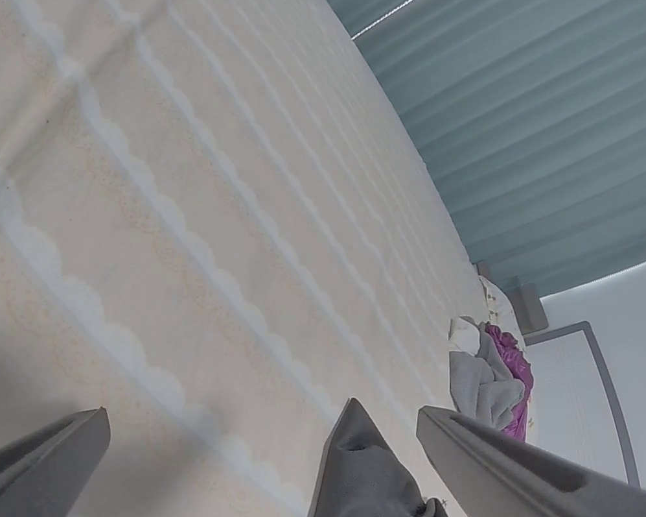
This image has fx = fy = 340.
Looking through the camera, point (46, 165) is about 5 inches away.
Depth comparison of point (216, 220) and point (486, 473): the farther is point (216, 220).
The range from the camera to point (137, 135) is 7 inches.
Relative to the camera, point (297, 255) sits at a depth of 11 inches.
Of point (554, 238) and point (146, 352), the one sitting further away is point (554, 238).
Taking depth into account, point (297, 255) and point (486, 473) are 9 inches apart.
